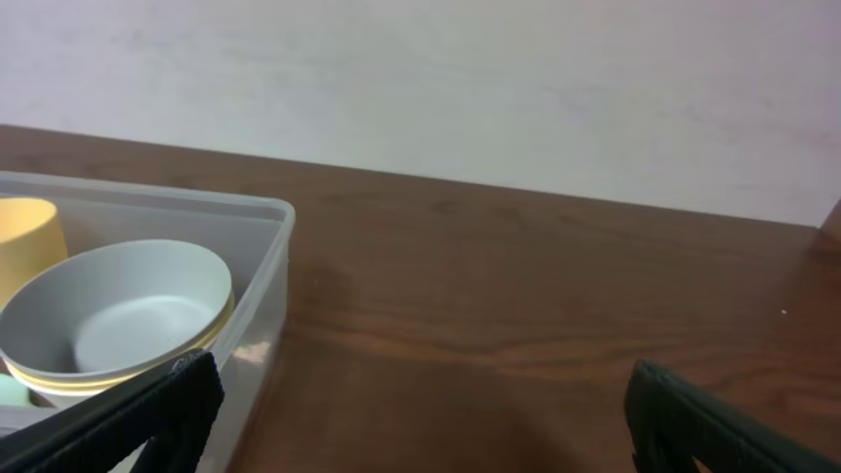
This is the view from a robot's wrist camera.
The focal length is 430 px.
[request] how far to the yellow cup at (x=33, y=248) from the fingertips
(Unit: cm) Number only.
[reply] 29.0
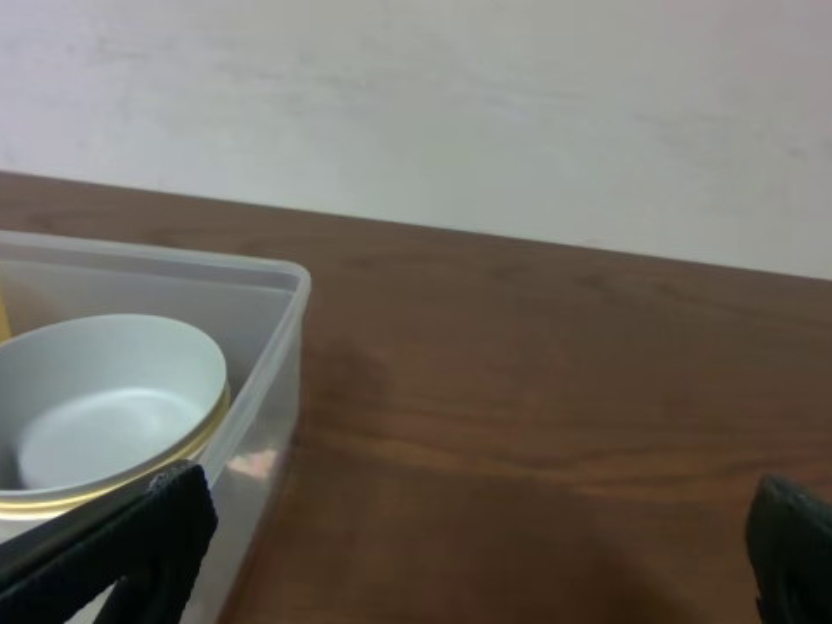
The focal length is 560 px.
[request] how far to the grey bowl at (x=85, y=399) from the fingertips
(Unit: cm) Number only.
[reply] 29.5
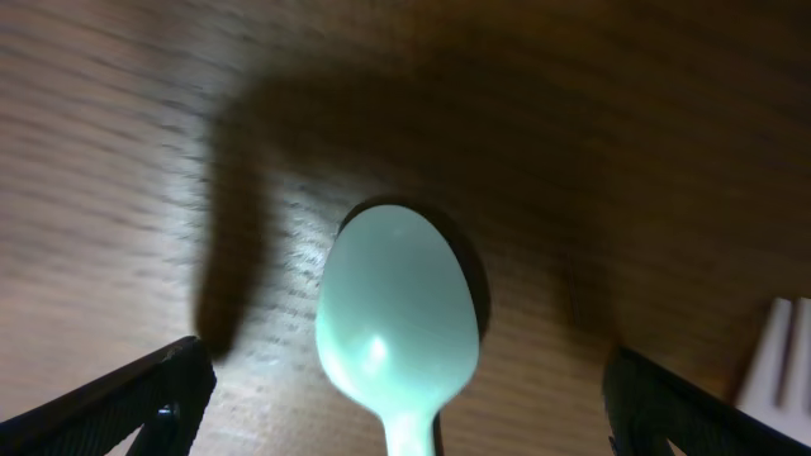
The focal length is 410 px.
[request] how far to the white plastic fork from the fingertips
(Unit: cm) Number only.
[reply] 8.8
